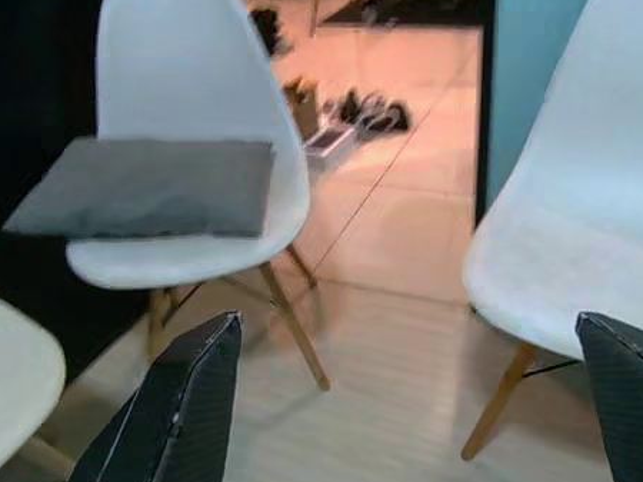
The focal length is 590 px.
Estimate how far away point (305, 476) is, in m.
1.018
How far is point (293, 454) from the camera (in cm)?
106.2
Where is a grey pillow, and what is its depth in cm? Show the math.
Pixel: (109, 188)
Edge pixels: (35, 187), (267, 191)
Apparent size = √((267 − 35)² + (191 − 187)²) = 232 px
Physical size ≈ 37.0 cm
Depth = focal length × physical size ÷ apparent size = 590 × 37.0 ÷ 232 = 94.1 cm
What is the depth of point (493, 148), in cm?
107.1
